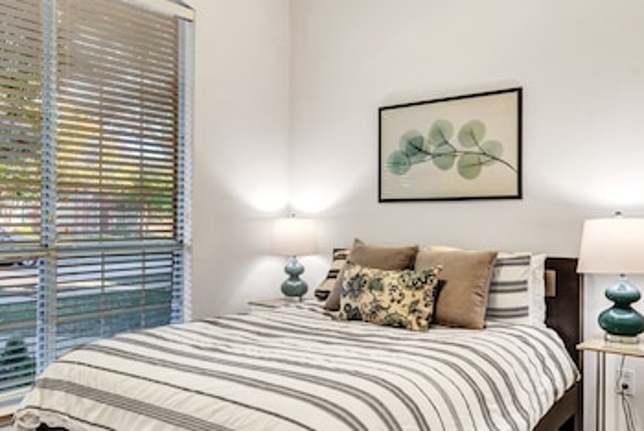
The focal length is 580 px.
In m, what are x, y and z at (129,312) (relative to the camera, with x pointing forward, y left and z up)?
(3.34, 1.12, -0.56)

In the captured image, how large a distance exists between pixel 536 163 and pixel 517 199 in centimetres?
22

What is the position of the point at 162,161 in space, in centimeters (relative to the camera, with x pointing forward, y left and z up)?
(351, 98, 33)

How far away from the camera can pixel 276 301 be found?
3.89 metres

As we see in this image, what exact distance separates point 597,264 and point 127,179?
96.4 inches

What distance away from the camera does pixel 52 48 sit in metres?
2.89

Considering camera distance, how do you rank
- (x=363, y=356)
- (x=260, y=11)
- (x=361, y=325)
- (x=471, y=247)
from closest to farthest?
(x=363, y=356) → (x=361, y=325) → (x=471, y=247) → (x=260, y=11)

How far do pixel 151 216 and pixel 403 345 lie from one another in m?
1.82

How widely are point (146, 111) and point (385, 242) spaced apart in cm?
171

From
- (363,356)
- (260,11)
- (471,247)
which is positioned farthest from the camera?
(260,11)

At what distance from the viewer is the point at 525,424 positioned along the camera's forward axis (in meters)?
2.24

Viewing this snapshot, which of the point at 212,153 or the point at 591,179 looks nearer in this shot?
the point at 591,179

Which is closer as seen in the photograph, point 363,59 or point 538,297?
point 538,297

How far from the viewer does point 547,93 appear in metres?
3.26

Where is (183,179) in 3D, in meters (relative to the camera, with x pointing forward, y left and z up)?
(3.64, 0.88, 0.22)

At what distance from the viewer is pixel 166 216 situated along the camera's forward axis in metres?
3.55

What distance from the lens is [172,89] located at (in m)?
3.55

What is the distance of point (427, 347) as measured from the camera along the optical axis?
7.54 feet

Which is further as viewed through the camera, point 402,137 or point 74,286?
point 402,137

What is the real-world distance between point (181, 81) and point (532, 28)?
2.07m

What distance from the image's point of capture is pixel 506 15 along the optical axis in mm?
3396

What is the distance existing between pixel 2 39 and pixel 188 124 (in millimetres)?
1194

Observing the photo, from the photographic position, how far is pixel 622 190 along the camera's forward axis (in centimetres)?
300
